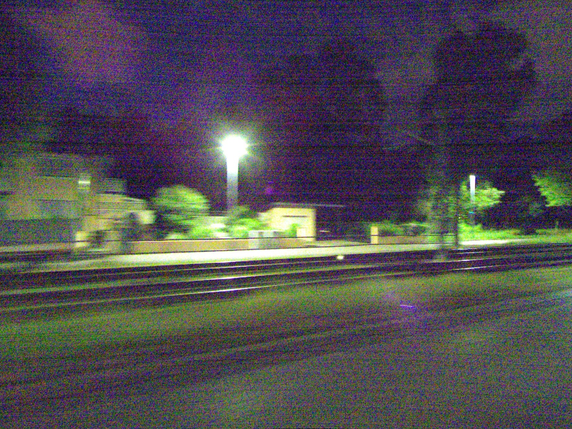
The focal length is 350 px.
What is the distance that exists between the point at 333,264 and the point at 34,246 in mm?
9714

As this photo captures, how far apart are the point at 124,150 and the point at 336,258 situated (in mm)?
42751

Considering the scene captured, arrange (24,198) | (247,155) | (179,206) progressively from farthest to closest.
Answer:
(247,155) > (24,198) > (179,206)

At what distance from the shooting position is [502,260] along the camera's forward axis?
1319 centimetres

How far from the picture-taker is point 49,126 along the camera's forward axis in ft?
42.9

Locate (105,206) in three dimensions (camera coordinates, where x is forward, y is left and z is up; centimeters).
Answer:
(2579, 1265, 53)

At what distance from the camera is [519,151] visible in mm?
38477

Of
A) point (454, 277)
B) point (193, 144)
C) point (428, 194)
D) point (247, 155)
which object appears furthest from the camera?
point (193, 144)

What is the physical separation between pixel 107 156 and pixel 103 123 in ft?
9.53

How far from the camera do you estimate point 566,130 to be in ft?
95.2

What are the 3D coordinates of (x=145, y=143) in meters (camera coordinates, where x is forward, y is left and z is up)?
(44.63, 17.18, 8.35)

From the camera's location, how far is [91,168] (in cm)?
2517

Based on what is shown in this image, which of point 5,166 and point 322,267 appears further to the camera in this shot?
point 5,166

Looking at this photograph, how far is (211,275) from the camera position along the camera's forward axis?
31.9ft

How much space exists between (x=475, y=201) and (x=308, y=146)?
18.6 metres

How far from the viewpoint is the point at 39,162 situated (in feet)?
79.0

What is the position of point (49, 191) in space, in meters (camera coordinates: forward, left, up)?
(24.25, 15.45, 1.43)

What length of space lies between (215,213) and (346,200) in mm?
16386

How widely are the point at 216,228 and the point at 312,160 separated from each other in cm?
1776

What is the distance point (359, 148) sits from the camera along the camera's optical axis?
3849cm

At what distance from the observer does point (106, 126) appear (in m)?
28.0

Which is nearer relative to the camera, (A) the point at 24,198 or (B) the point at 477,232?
(A) the point at 24,198

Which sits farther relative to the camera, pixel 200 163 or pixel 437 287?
pixel 200 163
